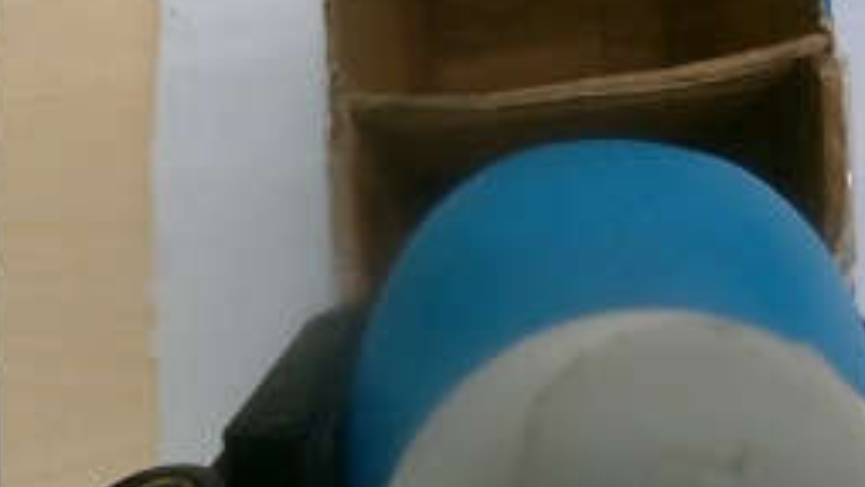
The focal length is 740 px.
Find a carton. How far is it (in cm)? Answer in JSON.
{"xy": [549, 18], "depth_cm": 31.1}
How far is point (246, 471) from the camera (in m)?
0.07
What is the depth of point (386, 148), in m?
0.16
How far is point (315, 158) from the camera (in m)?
0.32
